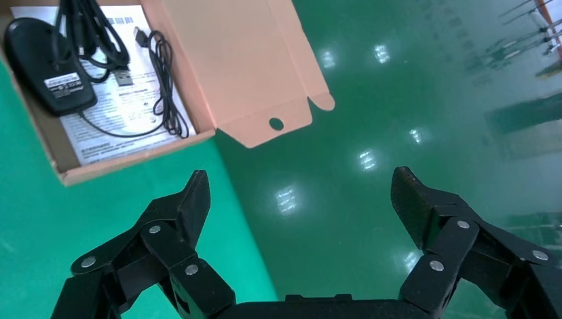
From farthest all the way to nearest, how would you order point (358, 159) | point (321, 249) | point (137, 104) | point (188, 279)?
1. point (358, 159)
2. point (321, 249)
3. point (137, 104)
4. point (188, 279)

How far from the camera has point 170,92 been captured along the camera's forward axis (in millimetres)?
411

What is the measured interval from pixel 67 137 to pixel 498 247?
0.399 meters

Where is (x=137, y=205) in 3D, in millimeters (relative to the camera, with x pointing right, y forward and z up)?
(-179, 368, -57)

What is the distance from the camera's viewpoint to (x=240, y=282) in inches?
16.64

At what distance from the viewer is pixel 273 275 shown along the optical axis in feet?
1.501

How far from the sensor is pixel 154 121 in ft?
1.309

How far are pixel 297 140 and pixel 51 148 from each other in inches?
14.47

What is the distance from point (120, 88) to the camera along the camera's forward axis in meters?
0.383

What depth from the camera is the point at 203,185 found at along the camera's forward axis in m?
0.140

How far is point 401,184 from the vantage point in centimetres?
14.1

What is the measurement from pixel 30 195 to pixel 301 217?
37.0 centimetres

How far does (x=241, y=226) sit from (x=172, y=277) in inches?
14.51

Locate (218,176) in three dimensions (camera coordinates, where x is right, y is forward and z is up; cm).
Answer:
(-9.2, 44.1, -2.5)

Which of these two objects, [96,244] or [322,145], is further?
[322,145]

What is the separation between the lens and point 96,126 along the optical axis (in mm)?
356

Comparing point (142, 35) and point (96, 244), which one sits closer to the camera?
point (96, 244)

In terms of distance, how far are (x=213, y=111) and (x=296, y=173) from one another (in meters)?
0.206

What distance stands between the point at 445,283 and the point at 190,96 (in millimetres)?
390

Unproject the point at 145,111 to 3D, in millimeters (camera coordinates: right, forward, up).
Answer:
(-181, 395, 63)

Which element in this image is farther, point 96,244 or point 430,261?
point 96,244

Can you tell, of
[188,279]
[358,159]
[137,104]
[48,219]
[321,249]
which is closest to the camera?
[188,279]

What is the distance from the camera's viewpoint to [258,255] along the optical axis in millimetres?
450
